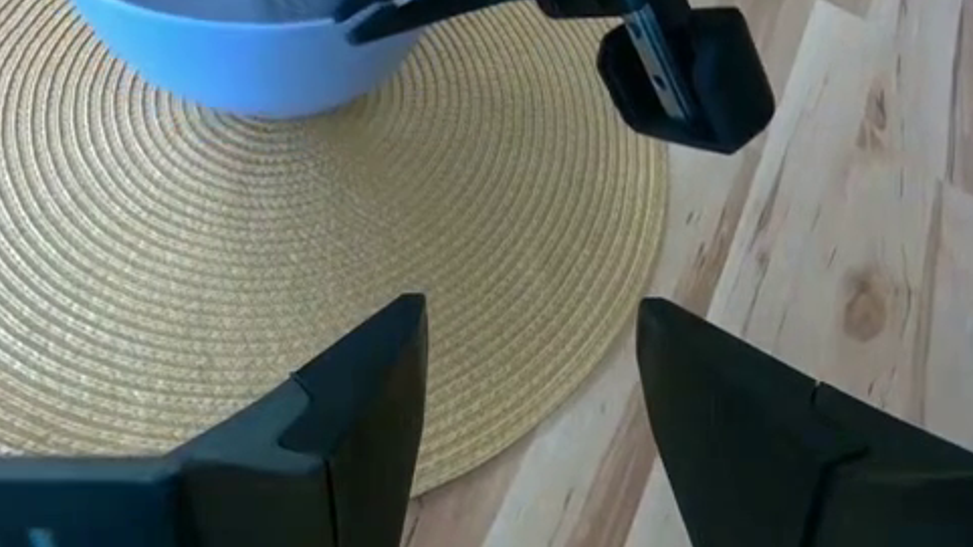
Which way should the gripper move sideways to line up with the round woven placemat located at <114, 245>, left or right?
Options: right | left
left
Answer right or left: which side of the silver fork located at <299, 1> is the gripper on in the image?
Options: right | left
right
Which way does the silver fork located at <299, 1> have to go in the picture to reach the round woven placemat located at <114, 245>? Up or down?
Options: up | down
down
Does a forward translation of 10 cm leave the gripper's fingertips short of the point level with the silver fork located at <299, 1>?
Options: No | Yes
Yes
